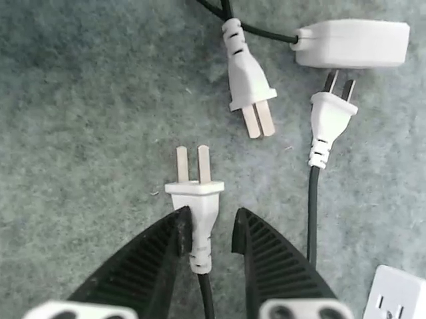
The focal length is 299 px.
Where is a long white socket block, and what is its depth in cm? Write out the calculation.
Position in the image: (353, 43)
Edges: (296, 43), (408, 43)
Size in the image = 408 − 296 = 112 px
Physical size ≈ 5.5 cm
Depth = focal length × physical size / size in the image = 299 × 5.5 / 112 = 14.7 cm
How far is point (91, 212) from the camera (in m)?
0.119
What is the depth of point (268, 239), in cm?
10.4
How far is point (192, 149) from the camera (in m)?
0.135
